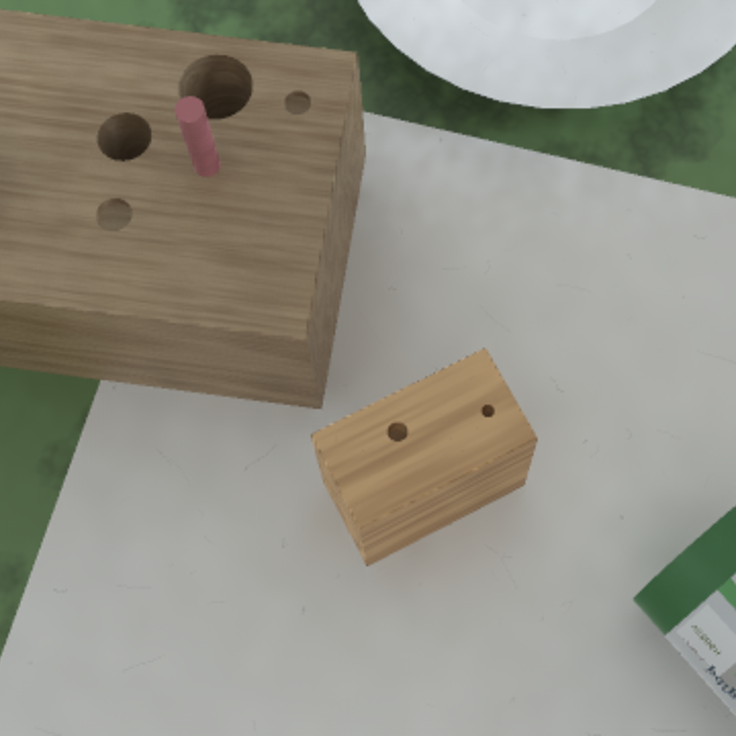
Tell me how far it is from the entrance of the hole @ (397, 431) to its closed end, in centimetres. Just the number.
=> 0.9
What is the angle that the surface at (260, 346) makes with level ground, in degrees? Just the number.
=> 90
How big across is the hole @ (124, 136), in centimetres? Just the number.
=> 1.7
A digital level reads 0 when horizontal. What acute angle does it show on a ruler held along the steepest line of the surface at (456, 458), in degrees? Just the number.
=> 0
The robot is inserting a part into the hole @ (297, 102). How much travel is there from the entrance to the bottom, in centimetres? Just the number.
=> 0.4
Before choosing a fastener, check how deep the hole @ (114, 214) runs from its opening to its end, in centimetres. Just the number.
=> 0.4
